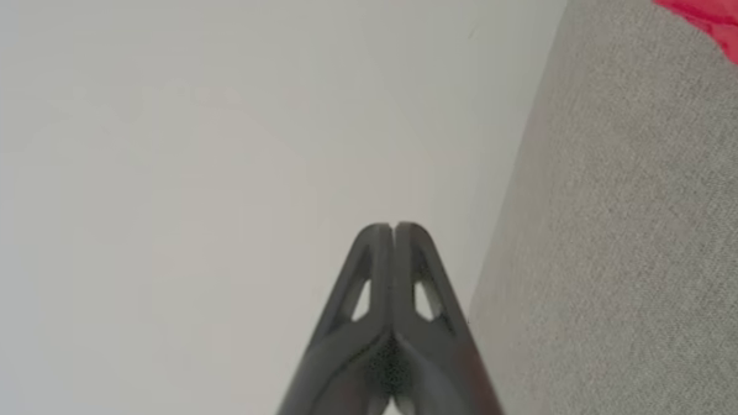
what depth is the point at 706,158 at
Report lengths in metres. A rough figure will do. 0.21
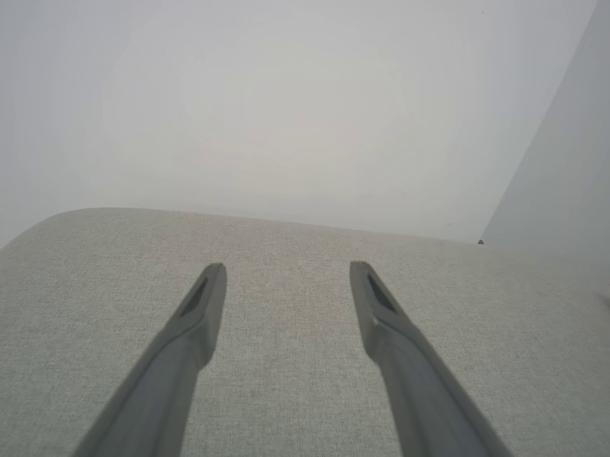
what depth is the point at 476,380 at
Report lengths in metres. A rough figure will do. 0.28
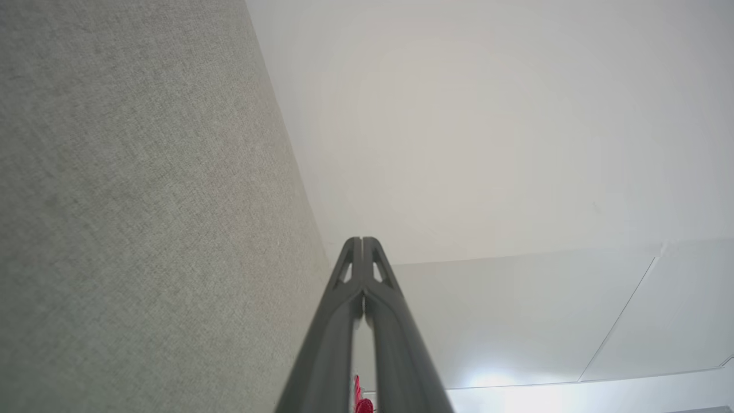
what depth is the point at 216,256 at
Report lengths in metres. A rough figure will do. 0.20
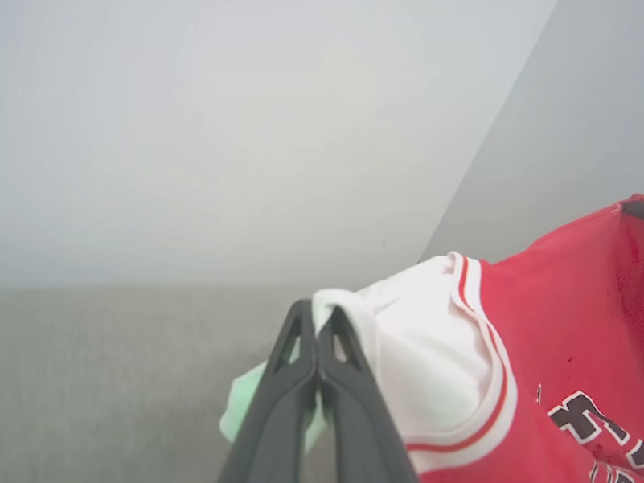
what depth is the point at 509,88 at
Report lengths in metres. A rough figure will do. 0.57
